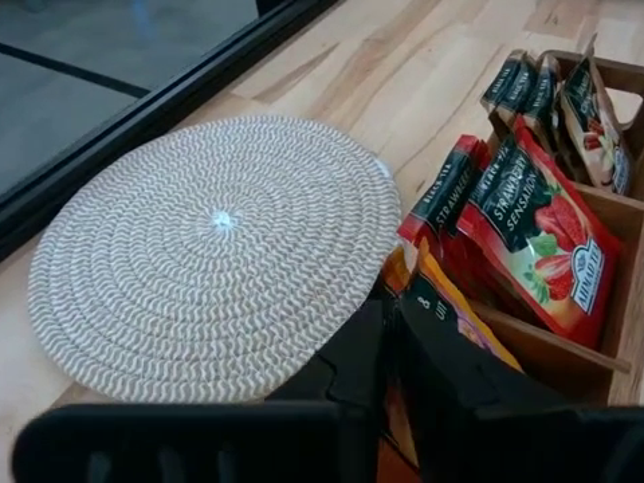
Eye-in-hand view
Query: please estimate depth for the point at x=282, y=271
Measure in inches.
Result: 8.5 in
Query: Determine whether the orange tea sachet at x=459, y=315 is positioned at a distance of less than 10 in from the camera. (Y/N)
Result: Y
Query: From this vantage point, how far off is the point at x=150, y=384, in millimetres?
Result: 183 mm
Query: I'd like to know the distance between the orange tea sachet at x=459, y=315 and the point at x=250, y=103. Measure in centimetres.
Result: 25.6 cm
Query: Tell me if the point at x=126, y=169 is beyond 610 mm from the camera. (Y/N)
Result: N
